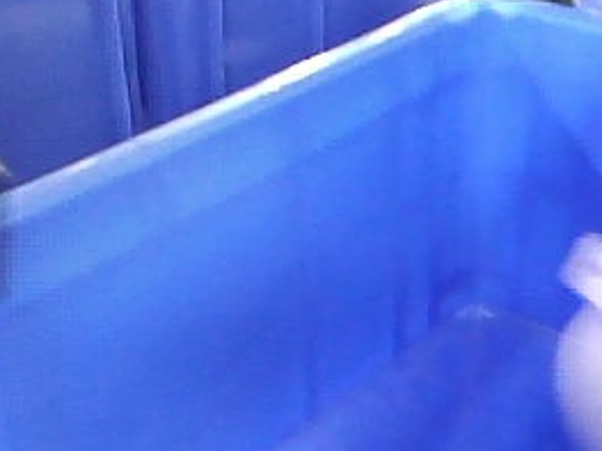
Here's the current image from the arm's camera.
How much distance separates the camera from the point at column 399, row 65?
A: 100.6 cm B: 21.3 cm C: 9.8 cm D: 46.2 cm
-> D
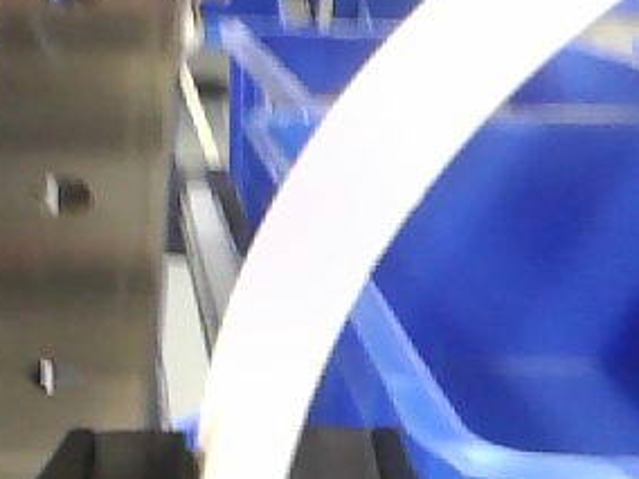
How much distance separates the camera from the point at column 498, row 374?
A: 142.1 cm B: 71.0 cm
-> B
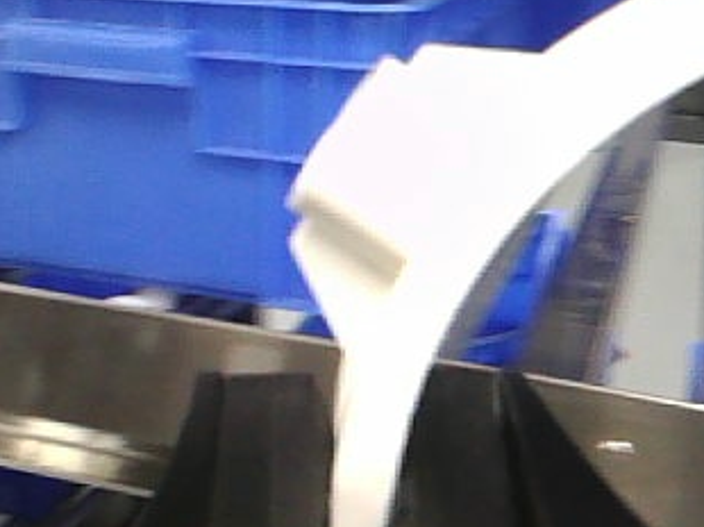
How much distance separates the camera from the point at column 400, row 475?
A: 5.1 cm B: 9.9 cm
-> B
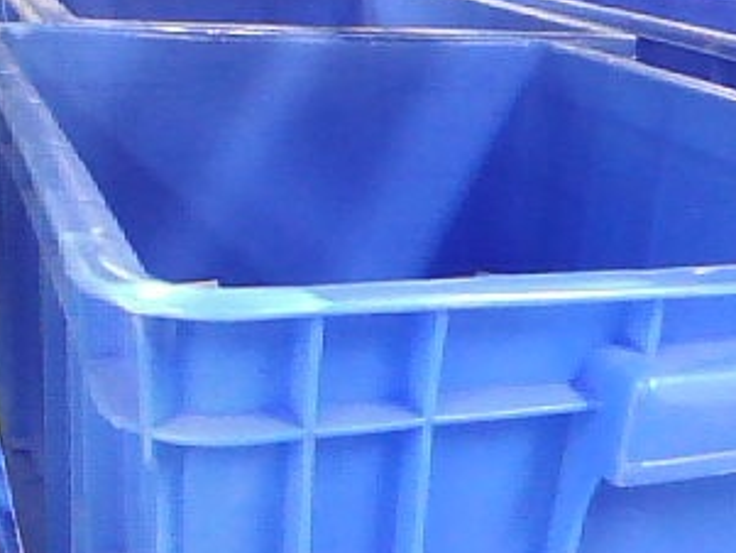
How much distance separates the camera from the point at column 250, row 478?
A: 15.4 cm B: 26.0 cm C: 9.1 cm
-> B
